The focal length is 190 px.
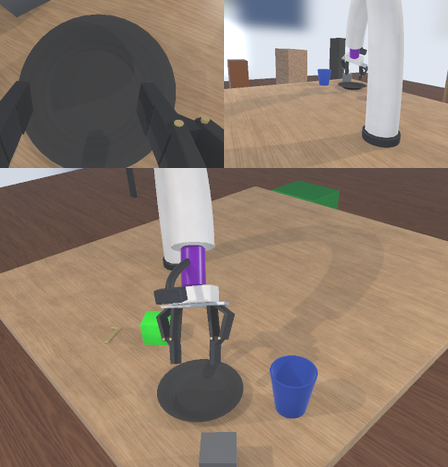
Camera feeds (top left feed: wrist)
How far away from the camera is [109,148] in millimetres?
169

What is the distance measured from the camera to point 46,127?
177 millimetres

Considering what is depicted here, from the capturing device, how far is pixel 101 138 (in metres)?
0.176

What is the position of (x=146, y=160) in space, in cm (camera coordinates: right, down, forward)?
(3.5, 7.6, 17.3)

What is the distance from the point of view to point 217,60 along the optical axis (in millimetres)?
174

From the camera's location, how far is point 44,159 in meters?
0.185

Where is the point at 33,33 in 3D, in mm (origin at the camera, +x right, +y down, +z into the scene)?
(-94, -58, 203)

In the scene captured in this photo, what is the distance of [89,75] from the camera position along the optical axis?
0.185 m

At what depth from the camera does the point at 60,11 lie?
202 millimetres

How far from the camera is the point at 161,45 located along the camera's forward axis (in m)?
0.183

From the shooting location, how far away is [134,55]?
0.578ft
